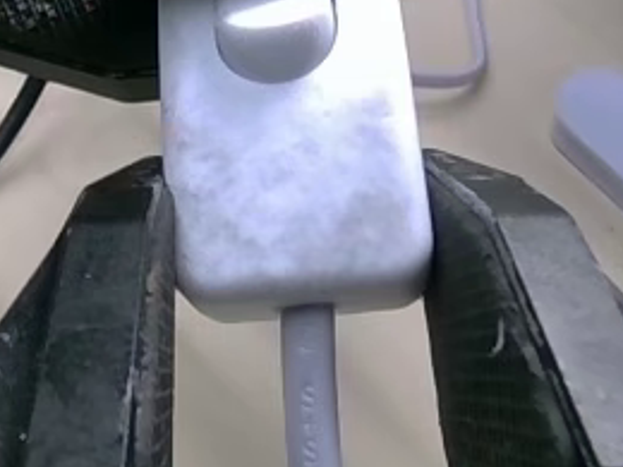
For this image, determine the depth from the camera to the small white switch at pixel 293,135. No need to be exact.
0.09 m
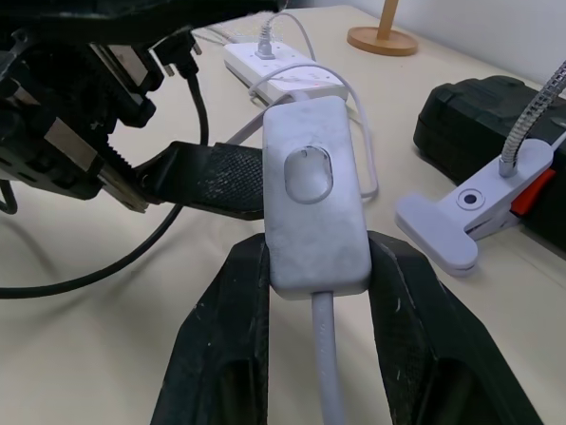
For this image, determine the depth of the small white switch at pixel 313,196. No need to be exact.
0.09 m
